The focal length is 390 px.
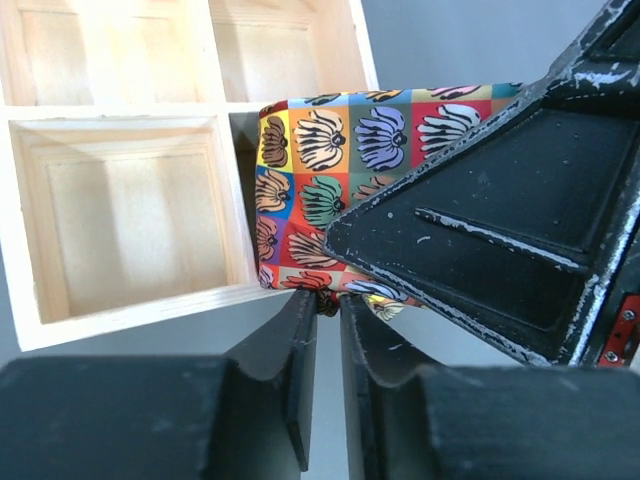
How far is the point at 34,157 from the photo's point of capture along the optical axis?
6.24 inches

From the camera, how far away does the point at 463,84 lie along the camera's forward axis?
0.29 m

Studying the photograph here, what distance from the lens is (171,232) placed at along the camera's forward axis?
0.19 meters

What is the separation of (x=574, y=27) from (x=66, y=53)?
0.40 meters

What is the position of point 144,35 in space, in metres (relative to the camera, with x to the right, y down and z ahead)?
(-0.092, -0.104, 0.196)

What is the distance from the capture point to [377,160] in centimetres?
12.0

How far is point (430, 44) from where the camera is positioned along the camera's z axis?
277 mm

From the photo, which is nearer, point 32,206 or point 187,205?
point 32,206

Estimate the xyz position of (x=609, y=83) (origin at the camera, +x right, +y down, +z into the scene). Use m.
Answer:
(0.056, -0.031, 0.076)

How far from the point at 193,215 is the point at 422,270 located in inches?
5.14

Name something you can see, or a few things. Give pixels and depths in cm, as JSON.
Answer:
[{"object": "wooden tray", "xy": [130, 310], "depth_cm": 13.7}]

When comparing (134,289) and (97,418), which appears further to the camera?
(134,289)

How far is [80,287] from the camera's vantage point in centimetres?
17.4

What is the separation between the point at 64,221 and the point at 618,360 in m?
0.20

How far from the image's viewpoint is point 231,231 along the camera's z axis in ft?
0.56

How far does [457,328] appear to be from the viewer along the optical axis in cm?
25.9

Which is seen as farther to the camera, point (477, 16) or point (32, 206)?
point (477, 16)

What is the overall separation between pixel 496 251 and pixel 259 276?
84 millimetres
